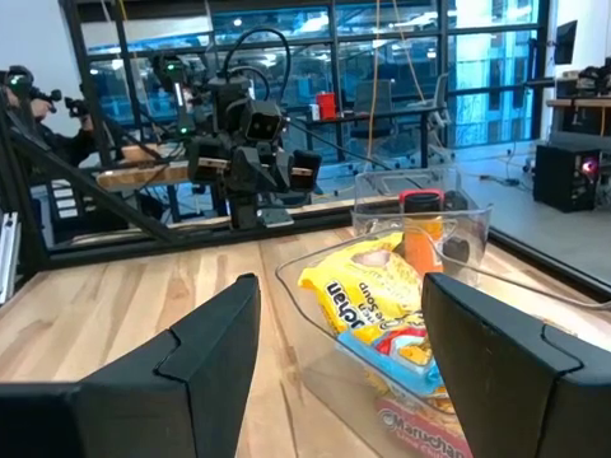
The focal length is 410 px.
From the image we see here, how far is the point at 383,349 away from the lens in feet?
0.96

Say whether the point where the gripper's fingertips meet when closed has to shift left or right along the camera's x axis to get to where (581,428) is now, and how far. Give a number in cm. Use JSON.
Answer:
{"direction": "right", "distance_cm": 2.5}

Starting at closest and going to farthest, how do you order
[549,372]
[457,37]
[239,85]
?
[549,372]
[239,85]
[457,37]

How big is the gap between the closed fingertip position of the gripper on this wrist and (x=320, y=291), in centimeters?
25.5

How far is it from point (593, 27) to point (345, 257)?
439.3 cm

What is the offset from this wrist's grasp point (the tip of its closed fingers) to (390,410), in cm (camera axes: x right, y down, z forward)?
(5.0, 11.5, 19.4)

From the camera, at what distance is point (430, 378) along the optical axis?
24.9 centimetres

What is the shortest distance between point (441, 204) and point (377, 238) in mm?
135

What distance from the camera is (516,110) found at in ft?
15.88

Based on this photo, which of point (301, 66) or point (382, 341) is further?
point (301, 66)

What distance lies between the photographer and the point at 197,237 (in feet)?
2.44

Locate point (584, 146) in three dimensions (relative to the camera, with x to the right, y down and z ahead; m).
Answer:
(2.249, -0.661, 3.281)

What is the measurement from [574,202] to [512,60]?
2.26 metres

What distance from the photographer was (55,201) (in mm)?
1735

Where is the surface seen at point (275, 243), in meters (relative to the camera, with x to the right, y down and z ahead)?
(-0.053, 0.026, 0.738)

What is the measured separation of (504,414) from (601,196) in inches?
157.88

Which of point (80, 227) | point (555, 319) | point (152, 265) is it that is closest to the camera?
point (555, 319)

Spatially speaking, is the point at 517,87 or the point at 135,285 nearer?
the point at 135,285

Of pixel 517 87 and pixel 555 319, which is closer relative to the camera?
pixel 555 319

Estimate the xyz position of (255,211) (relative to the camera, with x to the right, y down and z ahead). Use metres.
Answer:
(-0.091, -0.031, 0.756)

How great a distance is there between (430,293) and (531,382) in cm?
4.3

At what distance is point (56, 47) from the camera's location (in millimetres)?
2984

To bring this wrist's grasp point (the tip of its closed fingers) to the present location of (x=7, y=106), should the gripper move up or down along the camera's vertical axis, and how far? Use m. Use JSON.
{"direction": "up", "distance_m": 0.204}

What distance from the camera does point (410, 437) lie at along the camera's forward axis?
11.93 inches

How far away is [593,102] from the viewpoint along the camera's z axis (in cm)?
312.8

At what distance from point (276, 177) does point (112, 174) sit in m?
1.35

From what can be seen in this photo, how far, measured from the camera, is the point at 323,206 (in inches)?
34.70
